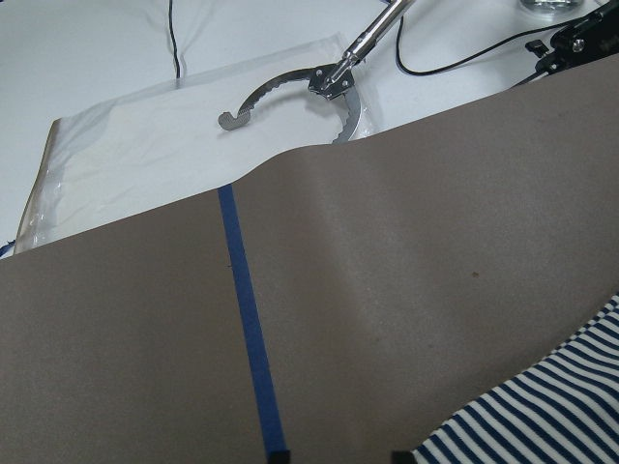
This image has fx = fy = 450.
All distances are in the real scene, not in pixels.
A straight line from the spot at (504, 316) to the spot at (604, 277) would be 5.3 cm long.
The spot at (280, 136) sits 46.4 cm from the camera.
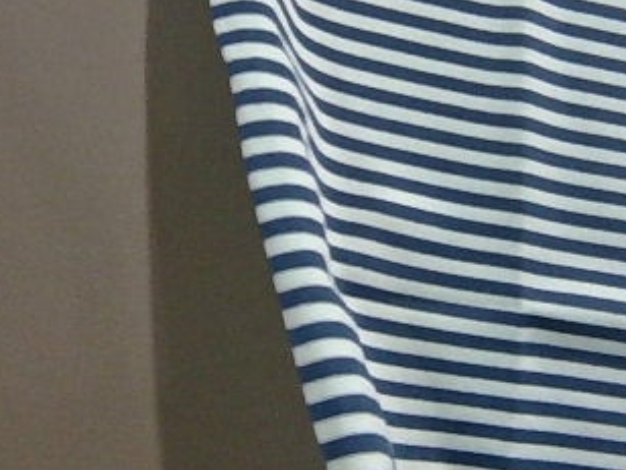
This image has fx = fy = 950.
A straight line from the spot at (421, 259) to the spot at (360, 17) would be 5.8 cm long.
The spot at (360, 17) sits 21.6 cm from the camera.
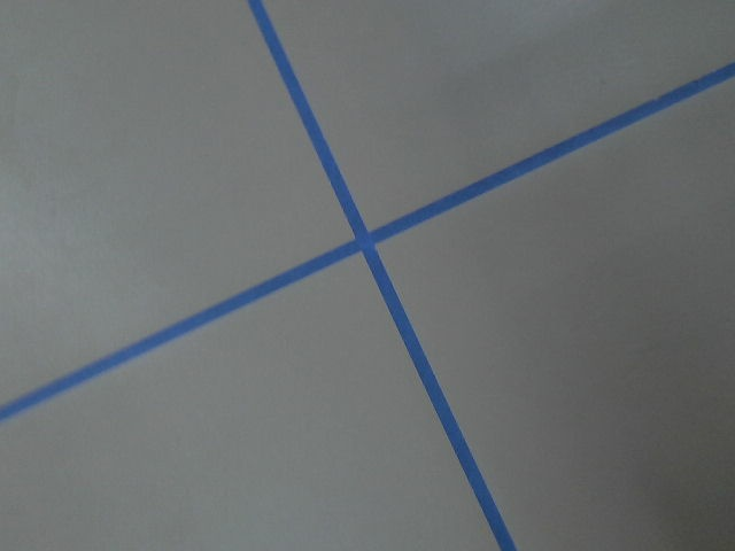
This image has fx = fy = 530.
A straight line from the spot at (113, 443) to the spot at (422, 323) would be 23.3 cm long.
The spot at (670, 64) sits 38.3 cm from the camera.
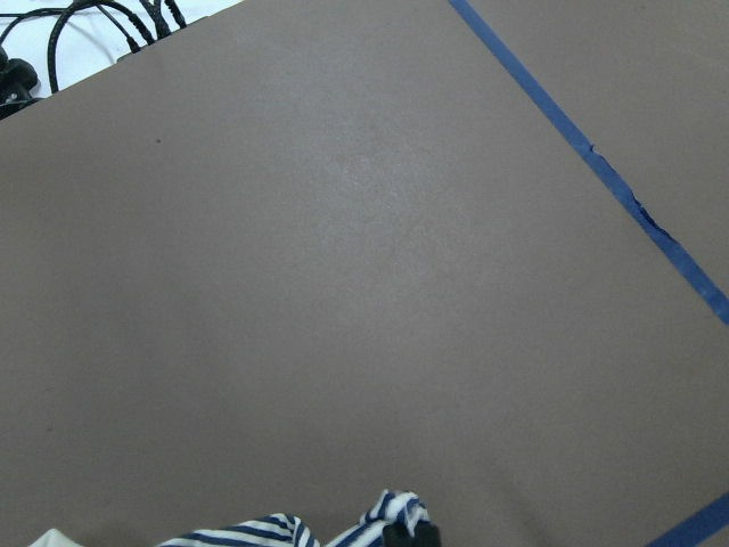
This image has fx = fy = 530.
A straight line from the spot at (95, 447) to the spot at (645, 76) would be 36.8 cm long.
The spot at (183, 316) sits 28.7 cm from the camera.
